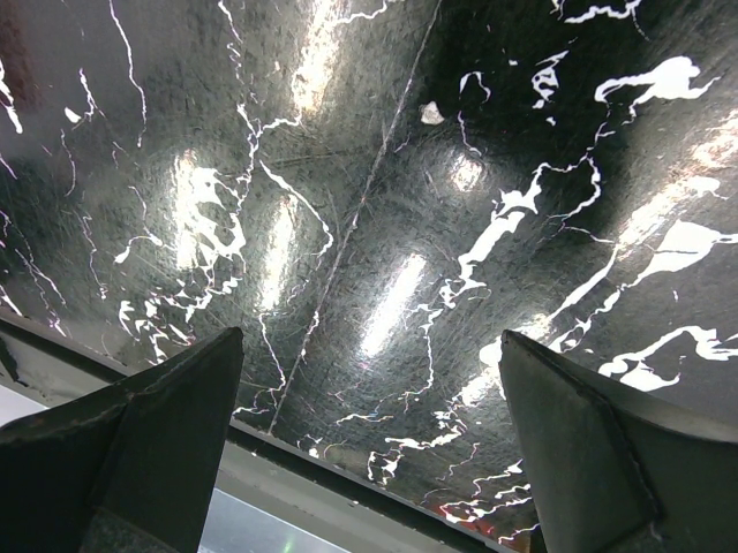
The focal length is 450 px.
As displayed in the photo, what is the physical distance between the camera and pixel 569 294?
0.491ft

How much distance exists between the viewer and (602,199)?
0.125m

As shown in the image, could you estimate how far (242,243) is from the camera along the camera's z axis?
0.606 ft

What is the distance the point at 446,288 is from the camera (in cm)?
16.6

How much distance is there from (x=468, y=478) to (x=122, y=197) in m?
0.232

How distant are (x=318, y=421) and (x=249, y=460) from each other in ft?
0.385

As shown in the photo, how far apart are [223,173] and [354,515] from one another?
0.302 meters

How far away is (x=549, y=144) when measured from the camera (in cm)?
11.9

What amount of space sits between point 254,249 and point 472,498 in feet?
0.672

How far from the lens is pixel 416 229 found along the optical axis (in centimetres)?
15.2

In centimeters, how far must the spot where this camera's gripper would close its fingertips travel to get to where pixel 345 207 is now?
4.6

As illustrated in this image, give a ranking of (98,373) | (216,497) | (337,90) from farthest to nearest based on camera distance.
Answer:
(216,497), (98,373), (337,90)

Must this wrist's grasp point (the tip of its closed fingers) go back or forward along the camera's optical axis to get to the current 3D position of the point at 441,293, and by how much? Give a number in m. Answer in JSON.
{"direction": "forward", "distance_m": 0.019}

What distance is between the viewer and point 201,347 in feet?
0.402

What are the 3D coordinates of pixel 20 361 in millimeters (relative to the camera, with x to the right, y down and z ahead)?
(-291, 66, 368)

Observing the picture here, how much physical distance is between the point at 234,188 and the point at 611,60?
0.124 m

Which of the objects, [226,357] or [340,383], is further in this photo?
[340,383]

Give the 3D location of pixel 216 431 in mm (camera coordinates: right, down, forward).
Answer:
(-43, 41, 124)

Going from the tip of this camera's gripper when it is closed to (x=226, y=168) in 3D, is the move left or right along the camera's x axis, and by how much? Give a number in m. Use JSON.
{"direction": "left", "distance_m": 0.051}

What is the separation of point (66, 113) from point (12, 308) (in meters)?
0.211

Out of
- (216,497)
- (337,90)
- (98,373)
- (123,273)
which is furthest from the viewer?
(216,497)

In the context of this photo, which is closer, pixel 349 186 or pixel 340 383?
pixel 349 186

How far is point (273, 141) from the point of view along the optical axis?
0.480ft

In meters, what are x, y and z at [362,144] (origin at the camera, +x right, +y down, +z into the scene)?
(-0.003, -0.042, 0.137)

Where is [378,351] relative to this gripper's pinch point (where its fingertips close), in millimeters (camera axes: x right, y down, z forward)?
(4, 13, 56)

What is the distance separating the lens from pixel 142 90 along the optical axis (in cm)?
14.9

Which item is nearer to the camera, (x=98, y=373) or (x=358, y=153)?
(x=358, y=153)
